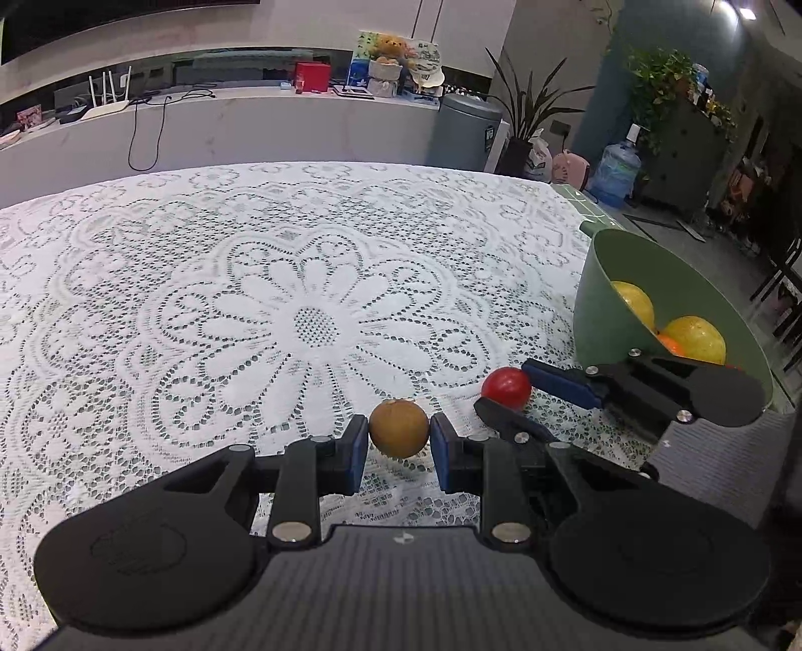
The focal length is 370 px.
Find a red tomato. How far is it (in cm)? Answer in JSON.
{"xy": [508, 385], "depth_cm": 20.5}
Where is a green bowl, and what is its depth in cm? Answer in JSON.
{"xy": [608, 328], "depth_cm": 20.7}
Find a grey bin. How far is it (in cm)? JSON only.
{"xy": [466, 125], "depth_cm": 127.0}
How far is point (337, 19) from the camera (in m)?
1.15
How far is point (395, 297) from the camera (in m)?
0.28
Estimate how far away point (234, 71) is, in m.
1.20
